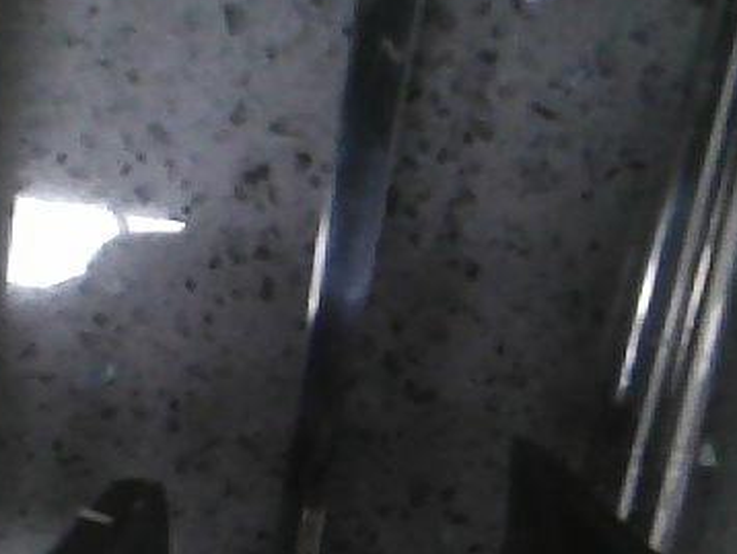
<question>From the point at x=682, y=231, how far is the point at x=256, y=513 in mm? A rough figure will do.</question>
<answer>About 67 mm.</answer>
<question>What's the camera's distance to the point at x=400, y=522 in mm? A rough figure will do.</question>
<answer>138 mm, roughly.</answer>
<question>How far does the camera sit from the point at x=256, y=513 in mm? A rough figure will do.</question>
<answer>That's 136 mm.</answer>
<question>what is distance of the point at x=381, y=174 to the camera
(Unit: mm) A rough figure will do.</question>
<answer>The camera is 127 mm from the point at x=381, y=174.</answer>
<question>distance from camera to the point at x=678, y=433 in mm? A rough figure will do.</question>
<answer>Around 138 mm.</answer>
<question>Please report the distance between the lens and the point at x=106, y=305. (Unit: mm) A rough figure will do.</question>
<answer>Roughly 128 mm from the viewpoint.</answer>
